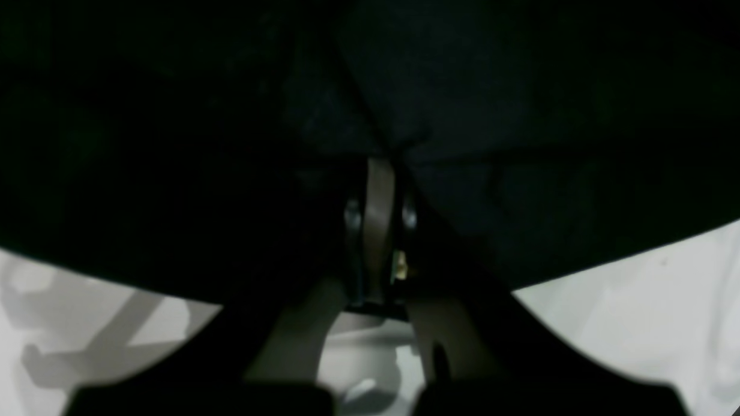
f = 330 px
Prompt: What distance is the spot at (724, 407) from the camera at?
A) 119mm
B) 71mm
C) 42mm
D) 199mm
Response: D

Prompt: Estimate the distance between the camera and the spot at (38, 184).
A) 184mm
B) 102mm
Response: B

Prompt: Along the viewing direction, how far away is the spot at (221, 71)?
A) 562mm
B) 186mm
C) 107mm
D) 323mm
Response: C

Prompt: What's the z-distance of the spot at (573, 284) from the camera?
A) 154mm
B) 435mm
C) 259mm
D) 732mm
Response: A

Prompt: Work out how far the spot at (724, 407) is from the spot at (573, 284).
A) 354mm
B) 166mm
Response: B

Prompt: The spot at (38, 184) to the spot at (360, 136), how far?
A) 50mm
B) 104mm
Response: B

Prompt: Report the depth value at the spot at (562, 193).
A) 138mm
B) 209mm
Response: A

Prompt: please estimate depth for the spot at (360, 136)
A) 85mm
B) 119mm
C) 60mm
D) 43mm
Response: B

